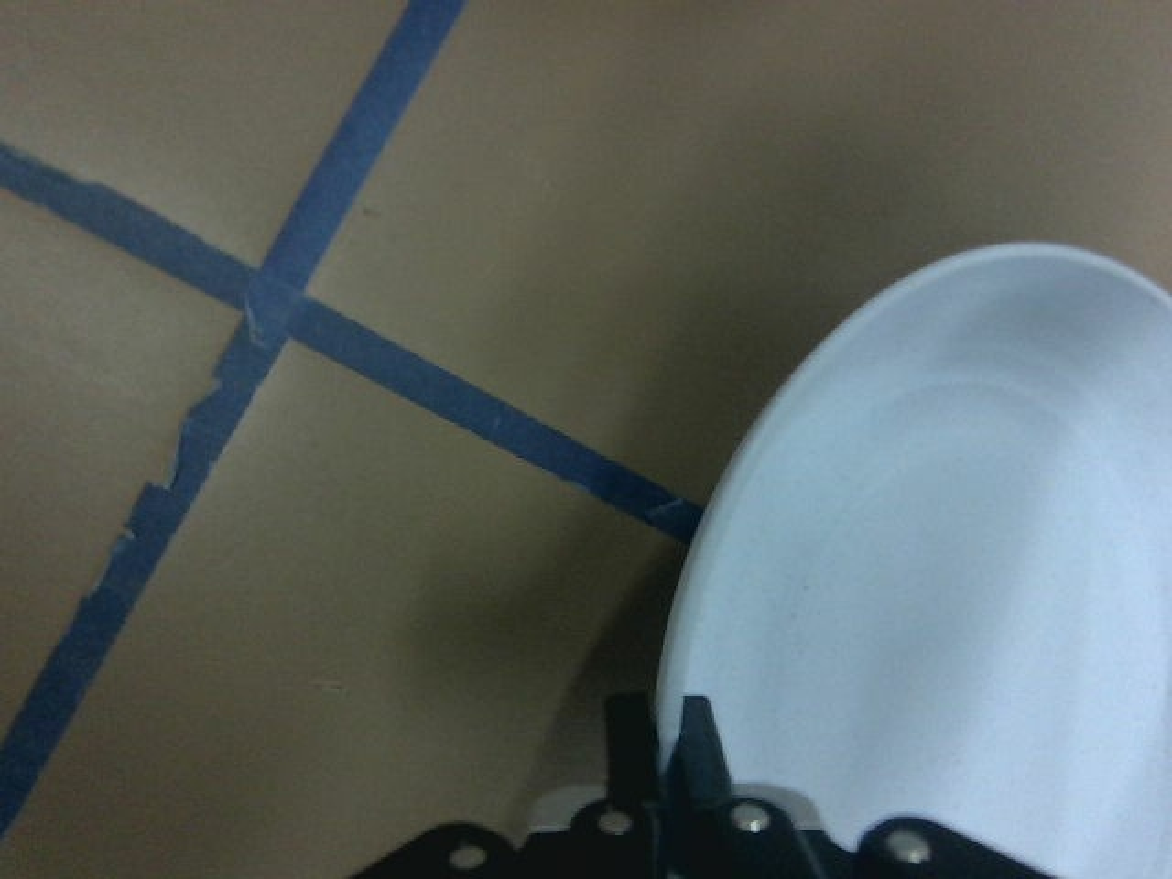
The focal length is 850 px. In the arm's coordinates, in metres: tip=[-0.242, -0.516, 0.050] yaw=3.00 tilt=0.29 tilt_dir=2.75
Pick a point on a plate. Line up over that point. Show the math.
Plate: at (922, 627)
Where the gripper would land: (586, 645)
Error right in the image ≈ 0.087 m
Error up in the image ≈ -0.003 m
Image right, in the arm's axes = (cos(yaw), sin(yaw)) = (cos(3.00), sin(3.00)) = (-0.990, 0.141)
Image up, in the arm's axes = (-sin(yaw), cos(yaw)) = (-0.141, -0.990)
Move = error right · image right + error up · image up = 0.087 · (-0.990, 0.141) + (-0.003) · (-0.141, -0.990) = (-0.086, 0.015) m
Target = tip + move = (-0.242, -0.516) + (-0.086, 0.015) = (-0.328, -0.501) m
Distance to move = √((-0.086)² + 0.015²) = 0.087 m
Lined up before moving (within 0.02 m)? 0.087 ≥ 0.02, so no
